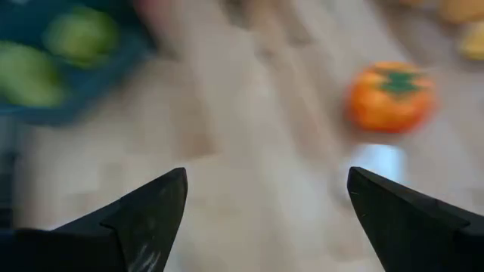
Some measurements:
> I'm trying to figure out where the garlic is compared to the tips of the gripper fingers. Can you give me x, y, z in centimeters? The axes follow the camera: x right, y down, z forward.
10.9, 0.4, 11.0
